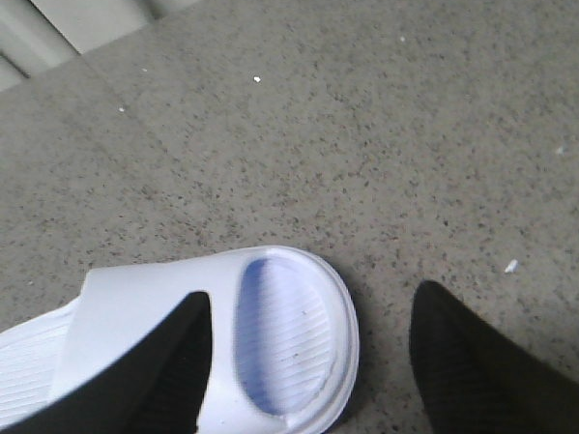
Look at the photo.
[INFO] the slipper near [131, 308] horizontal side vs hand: Left
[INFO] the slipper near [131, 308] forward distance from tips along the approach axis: 8.8 centimeters
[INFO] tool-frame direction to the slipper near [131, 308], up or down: Down
